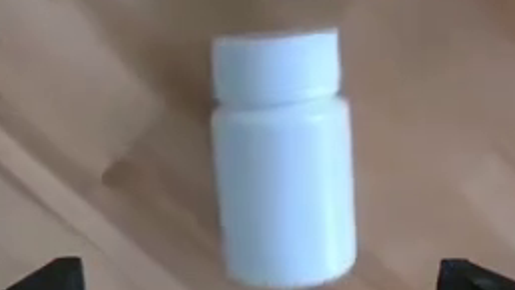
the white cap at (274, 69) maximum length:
3.5 centimetres
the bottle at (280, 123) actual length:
7.1 centimetres
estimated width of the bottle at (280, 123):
3.8 centimetres
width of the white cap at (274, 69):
1.8 centimetres
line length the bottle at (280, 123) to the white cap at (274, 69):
1.4 centimetres
